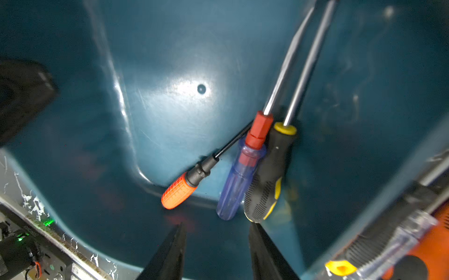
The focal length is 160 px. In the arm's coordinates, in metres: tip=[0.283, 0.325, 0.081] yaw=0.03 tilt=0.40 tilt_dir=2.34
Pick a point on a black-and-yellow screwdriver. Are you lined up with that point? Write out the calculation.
Black-and-yellow screwdriver: at (264, 190)
Spot straight below the gripper: (232, 198)
Gap right in the picture ≈ 0.025 m
Gap up in the picture ≈ 0.012 m
Picture right, in the arm's axes = (cos(yaw), sin(yaw)) = (cos(0.03), sin(0.03)) = (1.000, 0.030)
Picture up, in the arm's axes = (-sin(yaw), cos(yaw)) = (-0.030, 1.000)
Move = gap right × picture right + gap up × picture up = 0.025 × (1.000, 0.030) + 0.012 × (-0.030, 1.000) = (0.025, 0.013) m
New position = tip + move = (0.283, 0.325) + (0.025, 0.013) = (0.308, 0.338) m
Distance to move = √(0.025² + 0.013²) = 0.028 m
Lined up (within 0.02 m)? 0.028 ≥ 0.02, so no
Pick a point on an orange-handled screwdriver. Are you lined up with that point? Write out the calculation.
Orange-handled screwdriver: at (183, 187)
Spot straight below the gripper: (232, 198)
Gap right in the picture ≈ -0.042 m
Gap up in the picture ≈ 0.007 m
Picture right, in the arm's axes = (cos(yaw), sin(yaw)) = (cos(0.03), sin(0.03)) = (1.000, 0.030)
Picture up, in the arm's axes = (-sin(yaw), cos(yaw)) = (-0.030, 1.000)
Move = gap right × picture right + gap up × picture up = -0.042 × (1.000, 0.030) + 0.007 × (-0.030, 1.000) = (-0.042, 0.006) m
New position = tip + move = (0.283, 0.325) + (-0.042, 0.006) = (0.241, 0.331) m
Distance to move = √((-0.042)² + 0.006²) = 0.042 m
Lined up (within 0.02 m)? 0.042 ≥ 0.02, so no
